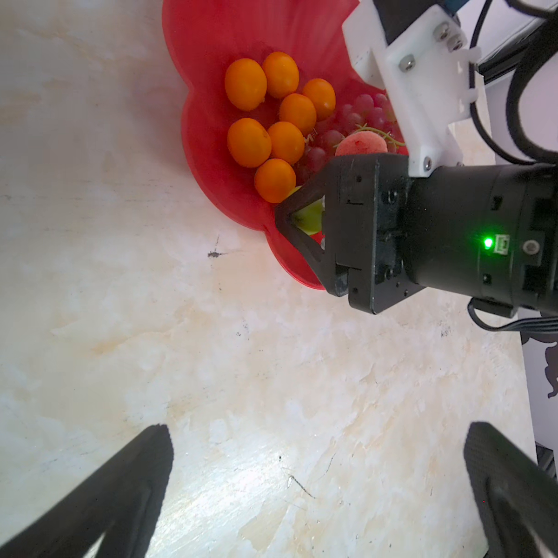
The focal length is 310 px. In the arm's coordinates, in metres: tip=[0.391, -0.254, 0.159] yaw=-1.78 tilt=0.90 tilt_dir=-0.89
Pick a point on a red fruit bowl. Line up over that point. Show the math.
Red fruit bowl: at (216, 31)
Spot straight below the gripper: (174, 383)
Error right in the picture ≈ -0.001 m
Error up in the picture ≈ 0.222 m
Picture right, in the arm's axes = (cos(yaw), sin(yaw)) = (cos(-1.78), sin(-1.78)) = (-0.208, -0.978)
Picture up, in the arm's axes = (-sin(yaw), cos(yaw)) = (0.978, -0.208)
Move = error right · picture right + error up · picture up = -0.001 · (-0.208, -0.978) + 0.222 · (0.978, -0.208) = (0.217, -0.045) m
Target = tip + move = (0.391, -0.254) + (0.217, -0.045) = (0.608, -0.299) m
Length of the move = √(0.217² + (-0.045)²) = 0.222 m
Lined up before moving (within 0.02 m)? 0.222 ≥ 0.02, so no
